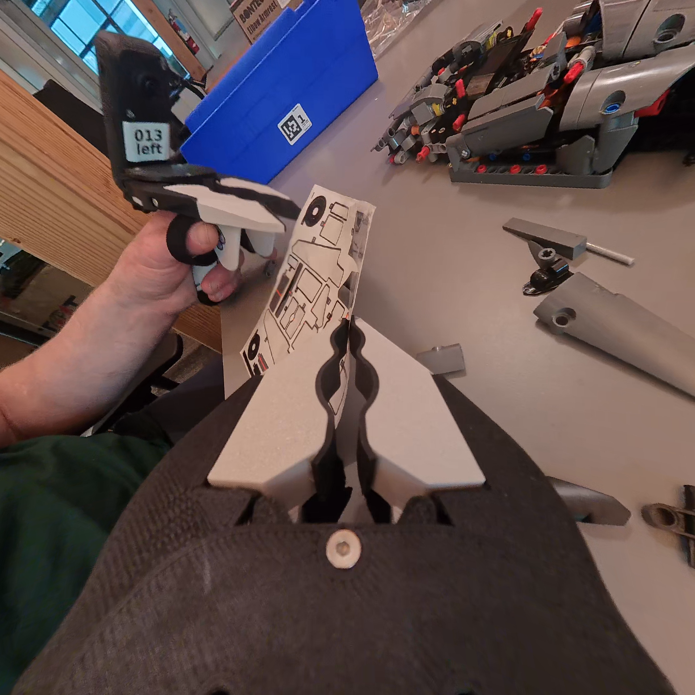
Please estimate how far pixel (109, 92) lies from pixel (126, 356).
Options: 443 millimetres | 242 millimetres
242 millimetres
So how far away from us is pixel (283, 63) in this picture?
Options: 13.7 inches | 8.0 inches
13.7 inches
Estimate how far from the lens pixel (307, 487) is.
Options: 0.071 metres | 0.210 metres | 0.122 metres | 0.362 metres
0.071 metres
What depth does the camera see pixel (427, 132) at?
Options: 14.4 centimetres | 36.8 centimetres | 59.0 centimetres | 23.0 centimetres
23.0 centimetres
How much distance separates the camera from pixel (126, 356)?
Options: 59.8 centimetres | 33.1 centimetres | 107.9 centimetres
33.1 centimetres
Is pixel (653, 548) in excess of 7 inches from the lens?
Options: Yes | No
No
